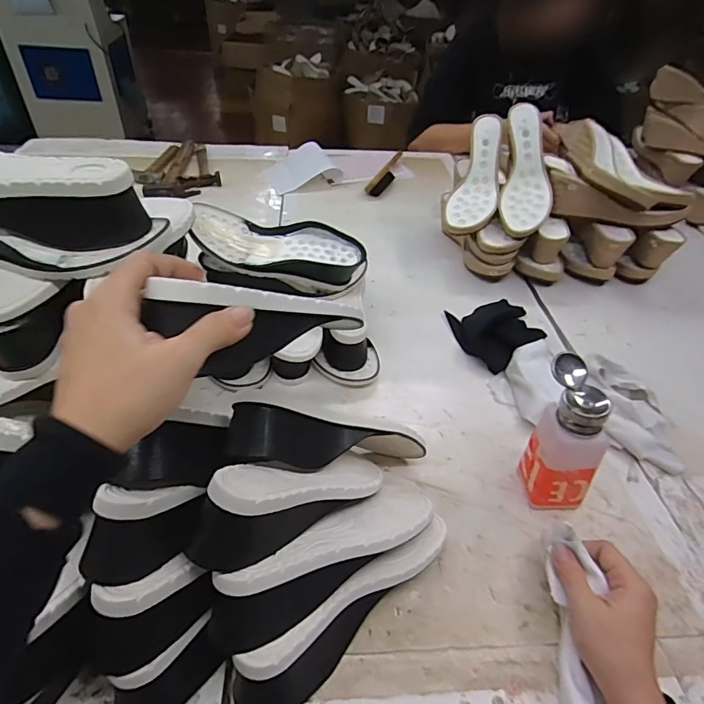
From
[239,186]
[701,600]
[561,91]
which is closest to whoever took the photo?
[701,600]

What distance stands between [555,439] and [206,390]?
409 mm

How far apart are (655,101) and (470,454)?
0.98m

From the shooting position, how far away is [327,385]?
1.984 ft

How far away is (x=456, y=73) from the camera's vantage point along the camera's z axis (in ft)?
4.29

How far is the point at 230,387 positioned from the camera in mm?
592

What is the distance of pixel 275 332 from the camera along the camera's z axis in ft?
1.13

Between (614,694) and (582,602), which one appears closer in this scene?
(614,694)

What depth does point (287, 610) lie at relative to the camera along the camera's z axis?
359 mm

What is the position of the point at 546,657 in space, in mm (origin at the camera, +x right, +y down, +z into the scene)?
(161, 252, 388)

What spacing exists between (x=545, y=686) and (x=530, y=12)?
4.251 feet

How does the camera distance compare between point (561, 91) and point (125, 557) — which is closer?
point (125, 557)

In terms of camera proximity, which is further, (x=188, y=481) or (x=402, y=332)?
(x=402, y=332)

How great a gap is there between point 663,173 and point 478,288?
609mm

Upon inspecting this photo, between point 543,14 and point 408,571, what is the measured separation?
1246mm

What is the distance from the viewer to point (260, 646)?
34.5 cm

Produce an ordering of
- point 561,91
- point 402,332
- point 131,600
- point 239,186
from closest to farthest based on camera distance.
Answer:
1. point 131,600
2. point 402,332
3. point 239,186
4. point 561,91

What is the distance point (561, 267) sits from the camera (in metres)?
0.78

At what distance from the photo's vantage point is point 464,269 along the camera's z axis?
83.2 cm

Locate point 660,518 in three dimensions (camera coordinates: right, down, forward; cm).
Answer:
(32.2, 17.4, 49.1)

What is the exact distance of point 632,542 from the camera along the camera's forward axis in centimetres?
46.9

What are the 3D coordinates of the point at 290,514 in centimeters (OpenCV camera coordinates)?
(-5.1, 13.6, 39.3)

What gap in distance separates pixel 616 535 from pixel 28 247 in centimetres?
60.9
